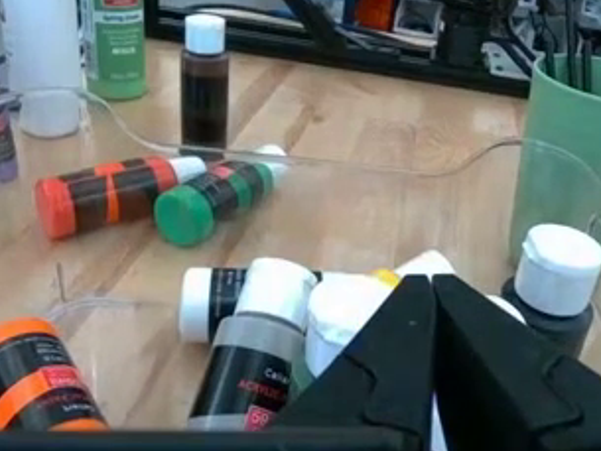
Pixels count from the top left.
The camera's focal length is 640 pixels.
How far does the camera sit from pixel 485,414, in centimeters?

I'd say 7.2 centimeters.

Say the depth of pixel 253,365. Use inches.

9.0 inches.

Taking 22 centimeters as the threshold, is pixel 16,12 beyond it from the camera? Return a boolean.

True

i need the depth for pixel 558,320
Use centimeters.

I'd say 21.0 centimeters.

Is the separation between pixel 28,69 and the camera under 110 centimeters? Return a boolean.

True

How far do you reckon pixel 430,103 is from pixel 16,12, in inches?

Close to 14.1 inches.

